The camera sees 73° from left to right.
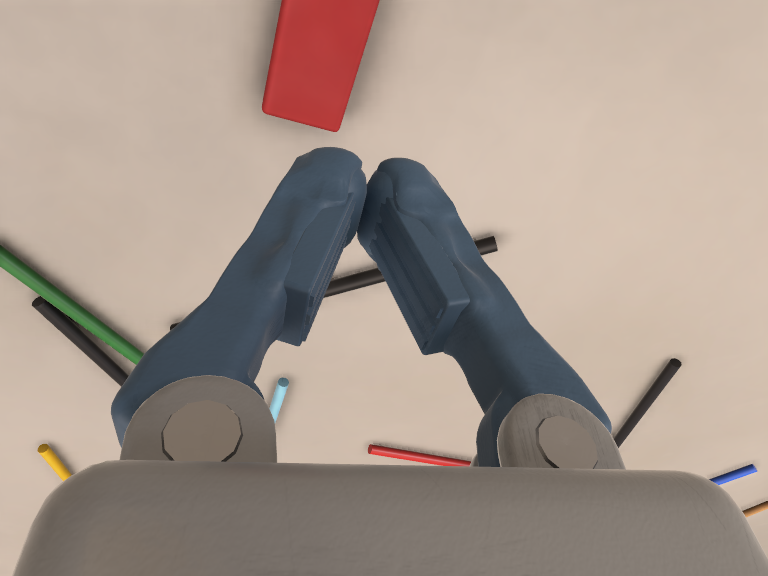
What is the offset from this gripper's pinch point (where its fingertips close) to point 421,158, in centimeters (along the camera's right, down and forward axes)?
(2.1, -3.0, 9.1)

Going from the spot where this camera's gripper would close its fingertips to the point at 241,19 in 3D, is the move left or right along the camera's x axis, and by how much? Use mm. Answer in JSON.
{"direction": "left", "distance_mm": 41}

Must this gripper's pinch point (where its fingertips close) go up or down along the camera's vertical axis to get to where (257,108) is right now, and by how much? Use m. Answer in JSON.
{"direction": "up", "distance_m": 0.043}

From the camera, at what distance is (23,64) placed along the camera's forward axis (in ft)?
0.565

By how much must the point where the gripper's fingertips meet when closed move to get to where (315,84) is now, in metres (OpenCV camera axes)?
(-0.017, -0.045, 0.052)

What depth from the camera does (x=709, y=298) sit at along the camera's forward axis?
0.967ft

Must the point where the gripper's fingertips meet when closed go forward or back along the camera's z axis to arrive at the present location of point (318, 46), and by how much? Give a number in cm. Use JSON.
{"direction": "forward", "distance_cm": 4.3}

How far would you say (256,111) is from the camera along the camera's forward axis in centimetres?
19.1

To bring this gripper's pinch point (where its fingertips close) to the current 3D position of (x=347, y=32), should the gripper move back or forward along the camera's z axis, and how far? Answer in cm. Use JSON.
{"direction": "forward", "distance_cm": 4.1}

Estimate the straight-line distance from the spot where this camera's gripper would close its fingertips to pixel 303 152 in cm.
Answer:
9.3

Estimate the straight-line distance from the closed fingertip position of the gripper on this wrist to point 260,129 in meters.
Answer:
0.094

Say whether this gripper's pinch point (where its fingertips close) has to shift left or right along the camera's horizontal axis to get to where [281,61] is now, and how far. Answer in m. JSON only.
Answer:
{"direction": "left", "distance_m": 0.027}

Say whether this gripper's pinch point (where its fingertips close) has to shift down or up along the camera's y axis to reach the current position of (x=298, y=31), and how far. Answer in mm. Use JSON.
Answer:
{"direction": "up", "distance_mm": 57}

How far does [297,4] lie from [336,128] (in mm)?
42

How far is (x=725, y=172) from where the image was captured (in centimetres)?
23.0

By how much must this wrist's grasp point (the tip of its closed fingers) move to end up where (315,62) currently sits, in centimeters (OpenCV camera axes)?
(-1.7, -5.0, 4.7)

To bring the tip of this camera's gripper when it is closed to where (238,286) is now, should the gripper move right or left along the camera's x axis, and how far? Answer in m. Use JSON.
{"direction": "left", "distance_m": 0.018}

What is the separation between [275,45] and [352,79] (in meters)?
0.026

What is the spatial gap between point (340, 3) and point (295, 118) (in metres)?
0.041

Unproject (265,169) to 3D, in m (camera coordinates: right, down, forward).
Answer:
(-0.048, -0.048, 0.209)
